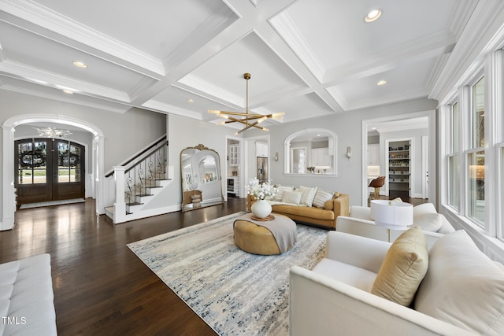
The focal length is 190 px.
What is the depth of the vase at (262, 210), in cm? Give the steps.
Opposite edges: (251, 209), (272, 209)
True span ≈ 33.6 cm
Span in the image = 272 − 251 = 21 px
Depth = focal length × true span / span in the image = 190 × 33.6 / 21 = 304.0 cm
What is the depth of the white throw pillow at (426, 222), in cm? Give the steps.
Opposite edges: (413, 222), (442, 222)
True span ≈ 30.3 cm
Span in the image = 442 − 413 = 29 px
Depth = focal length × true span / span in the image = 190 × 30.3 / 29 = 198.5 cm
